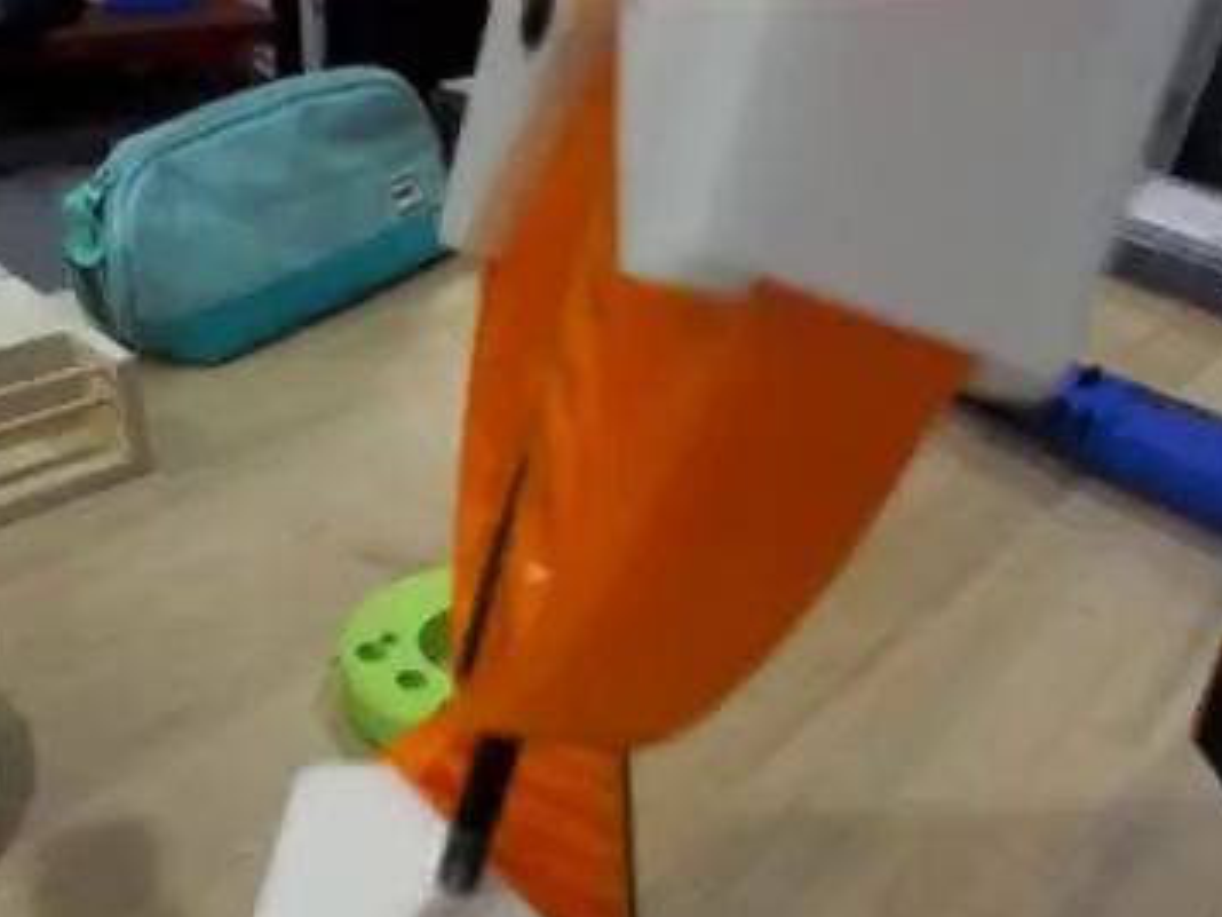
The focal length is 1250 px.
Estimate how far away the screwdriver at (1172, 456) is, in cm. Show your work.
Actual size ~ 4.5 cm
Endpoints: (1153, 499), (1196, 405)
Apparent size = sqrt((1196 - 1153)**2 + (499 - 405)**2) = 103 px
Distance from the camera = focal length * actual size / apparent size = 1250 * 4.5 / 103 = 54.6 cm
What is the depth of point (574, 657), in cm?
10.5
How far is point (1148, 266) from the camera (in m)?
0.793
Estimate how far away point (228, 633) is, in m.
0.436
